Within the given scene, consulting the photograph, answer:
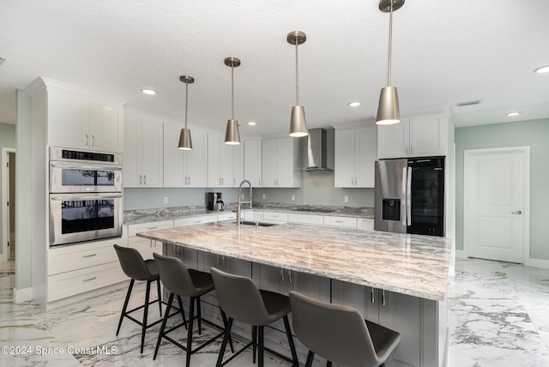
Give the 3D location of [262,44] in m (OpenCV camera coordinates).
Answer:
(-0.10, -1.07, 2.14)

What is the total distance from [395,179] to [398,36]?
2.30 m

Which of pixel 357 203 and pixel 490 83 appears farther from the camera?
pixel 357 203

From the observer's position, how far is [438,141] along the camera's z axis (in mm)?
3750

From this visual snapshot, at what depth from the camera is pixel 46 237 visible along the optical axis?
298 centimetres

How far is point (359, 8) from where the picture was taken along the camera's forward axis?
5.60ft

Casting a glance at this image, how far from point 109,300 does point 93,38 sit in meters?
2.82

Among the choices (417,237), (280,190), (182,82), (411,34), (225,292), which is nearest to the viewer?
(225,292)

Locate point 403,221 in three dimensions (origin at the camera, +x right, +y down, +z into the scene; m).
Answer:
(1.78, 0.53, 3.84)

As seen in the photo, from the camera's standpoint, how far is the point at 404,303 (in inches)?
63.4

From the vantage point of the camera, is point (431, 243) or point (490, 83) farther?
point (490, 83)

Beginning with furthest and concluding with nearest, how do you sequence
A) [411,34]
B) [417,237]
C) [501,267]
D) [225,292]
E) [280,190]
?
1. [280,190]
2. [501,267]
3. [417,237]
4. [411,34]
5. [225,292]

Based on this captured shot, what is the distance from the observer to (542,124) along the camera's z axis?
4496 millimetres

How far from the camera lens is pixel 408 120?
3.98 m

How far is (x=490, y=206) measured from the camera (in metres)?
4.95

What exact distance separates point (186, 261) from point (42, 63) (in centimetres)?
225

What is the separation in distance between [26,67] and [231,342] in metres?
3.08

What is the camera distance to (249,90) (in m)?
3.17

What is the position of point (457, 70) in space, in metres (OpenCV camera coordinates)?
(1.70, -1.05, 2.59)

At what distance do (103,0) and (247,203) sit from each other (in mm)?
4844

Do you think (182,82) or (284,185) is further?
(284,185)

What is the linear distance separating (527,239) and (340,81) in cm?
438

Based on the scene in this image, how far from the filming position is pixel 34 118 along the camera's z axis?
319 centimetres
